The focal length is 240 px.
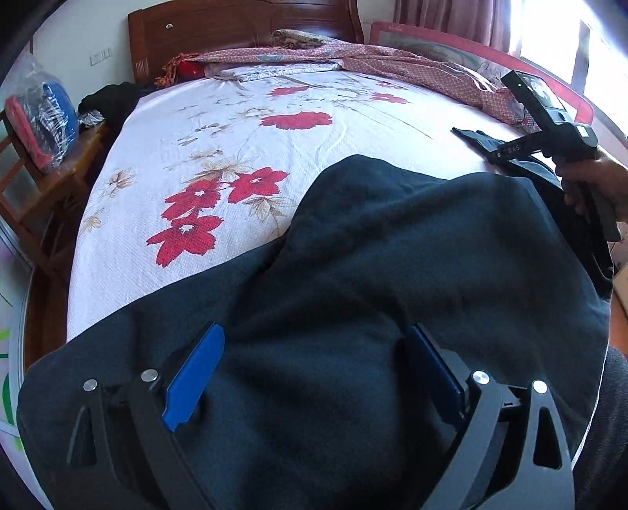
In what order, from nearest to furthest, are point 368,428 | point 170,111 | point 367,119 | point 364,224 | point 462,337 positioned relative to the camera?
point 368,428 < point 462,337 < point 364,224 < point 367,119 < point 170,111

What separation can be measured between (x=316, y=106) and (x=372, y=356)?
0.403m

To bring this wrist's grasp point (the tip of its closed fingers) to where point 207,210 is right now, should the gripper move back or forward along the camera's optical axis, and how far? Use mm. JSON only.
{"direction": "forward", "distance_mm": 41}

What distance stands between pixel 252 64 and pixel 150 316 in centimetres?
108.7

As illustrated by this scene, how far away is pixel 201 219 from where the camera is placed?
165 millimetres

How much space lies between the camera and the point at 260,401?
0.088 metres

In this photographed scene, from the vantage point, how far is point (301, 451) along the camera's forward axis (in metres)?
0.072

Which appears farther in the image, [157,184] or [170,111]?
[170,111]

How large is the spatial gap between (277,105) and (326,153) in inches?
8.88

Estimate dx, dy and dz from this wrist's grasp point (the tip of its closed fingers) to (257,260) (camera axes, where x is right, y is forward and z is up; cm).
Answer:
(-3.1, 0.3, 3.7)

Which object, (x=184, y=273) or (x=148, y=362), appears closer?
(x=148, y=362)

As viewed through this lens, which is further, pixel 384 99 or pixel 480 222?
pixel 384 99

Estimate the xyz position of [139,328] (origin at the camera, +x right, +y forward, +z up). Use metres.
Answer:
(-0.096, 0.105, -0.035)

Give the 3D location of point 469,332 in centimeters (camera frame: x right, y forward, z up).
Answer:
(7.9, 10.1, -3.4)

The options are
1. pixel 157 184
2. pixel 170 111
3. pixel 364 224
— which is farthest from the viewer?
pixel 170 111

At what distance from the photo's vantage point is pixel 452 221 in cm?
12.9

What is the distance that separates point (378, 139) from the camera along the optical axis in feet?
0.882

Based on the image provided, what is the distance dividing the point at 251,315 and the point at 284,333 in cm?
1.9

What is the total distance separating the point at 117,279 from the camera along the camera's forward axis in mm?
131

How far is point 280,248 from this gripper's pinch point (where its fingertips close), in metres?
0.049

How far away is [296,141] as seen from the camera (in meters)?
0.252

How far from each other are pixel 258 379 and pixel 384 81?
880mm

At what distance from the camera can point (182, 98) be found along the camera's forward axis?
49.6cm

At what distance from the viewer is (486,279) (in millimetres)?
112

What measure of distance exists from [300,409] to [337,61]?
1.126 meters

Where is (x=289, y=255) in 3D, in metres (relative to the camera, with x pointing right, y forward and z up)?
(-0.012, 0.122, 0.004)

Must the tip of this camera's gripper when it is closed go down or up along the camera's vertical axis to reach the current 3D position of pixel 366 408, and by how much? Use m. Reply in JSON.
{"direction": "down", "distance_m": 0.022}
